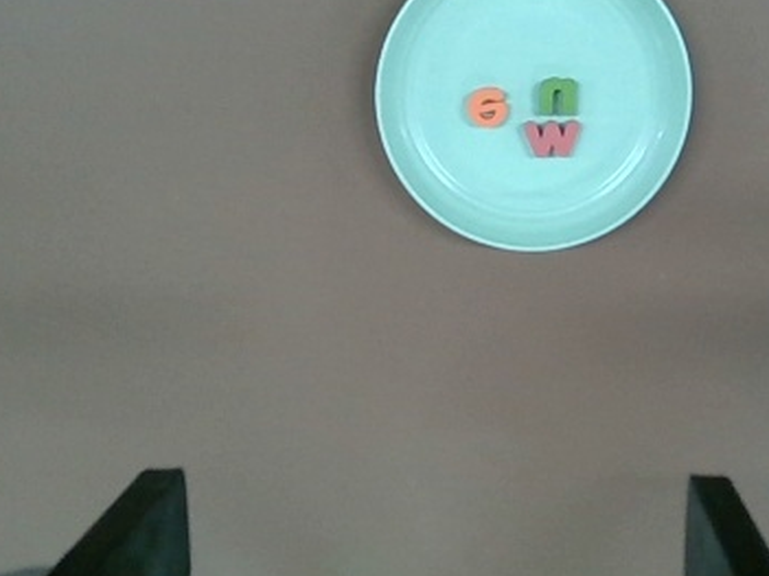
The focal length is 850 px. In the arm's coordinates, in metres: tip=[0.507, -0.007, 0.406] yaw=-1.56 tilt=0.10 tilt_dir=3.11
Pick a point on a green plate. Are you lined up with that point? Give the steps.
Green plate: at (452, 9)
Where the gripper would land: (480, 146)
Gap right in the picture: about -0.017 m
Gap up in the picture: about 0.088 m
Picture right, in the arm's axes = (cos(yaw), sin(yaw)) = (cos(-1.56), sin(-1.56)) = (0.011, -1.000)
Picture up, in the arm's axes = (-sin(yaw), cos(yaw)) = (1.000, 0.011)
Move = gap right * picture right + gap up * picture up = -0.017 * (0.011, -1.000) + 0.088 * (1.000, 0.011) = (0.088, 0.018) m
Target = tip + move = (0.507, -0.007) + (0.088, 0.018) = (0.595, 0.011) m
Length of the move = sqrt(0.088^2 + 0.018^2) = 0.090 m
Lined up (within 0.02 m)? 0.090 >= 0.02, so no
